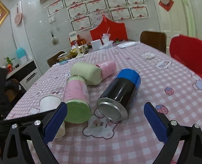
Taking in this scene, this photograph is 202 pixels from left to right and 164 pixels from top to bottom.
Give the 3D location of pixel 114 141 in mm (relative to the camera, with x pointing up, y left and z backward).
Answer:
(-105, -22, -146)

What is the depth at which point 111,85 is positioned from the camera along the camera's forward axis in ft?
0.614

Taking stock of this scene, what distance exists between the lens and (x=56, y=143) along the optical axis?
15.9 cm

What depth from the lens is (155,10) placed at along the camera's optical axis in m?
0.901

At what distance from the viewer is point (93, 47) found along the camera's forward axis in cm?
86.5

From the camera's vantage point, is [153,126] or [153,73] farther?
[153,73]

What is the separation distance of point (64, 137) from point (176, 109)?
0.801ft

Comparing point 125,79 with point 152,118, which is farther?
point 125,79

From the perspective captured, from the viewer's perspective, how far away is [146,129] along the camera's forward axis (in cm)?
14.4

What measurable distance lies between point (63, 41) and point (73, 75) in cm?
114.9

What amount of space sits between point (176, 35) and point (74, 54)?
2.805 ft

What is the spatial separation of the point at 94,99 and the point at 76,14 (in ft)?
4.007

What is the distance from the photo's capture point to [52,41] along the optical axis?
1.178 meters

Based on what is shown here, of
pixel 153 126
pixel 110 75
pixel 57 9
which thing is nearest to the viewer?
pixel 153 126

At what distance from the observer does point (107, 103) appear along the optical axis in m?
0.154

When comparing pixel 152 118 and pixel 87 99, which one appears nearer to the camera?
pixel 152 118

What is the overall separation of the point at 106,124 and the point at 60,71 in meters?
0.502

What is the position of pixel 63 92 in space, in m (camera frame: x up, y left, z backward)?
(-0.043, 0.143, -0.339)

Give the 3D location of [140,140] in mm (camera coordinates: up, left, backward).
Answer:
(-100, -64, -130)

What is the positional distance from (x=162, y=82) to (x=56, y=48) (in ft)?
4.535

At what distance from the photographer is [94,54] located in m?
0.730

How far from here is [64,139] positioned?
0.167 meters

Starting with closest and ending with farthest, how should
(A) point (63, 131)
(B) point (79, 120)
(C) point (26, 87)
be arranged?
(A) point (63, 131), (B) point (79, 120), (C) point (26, 87)
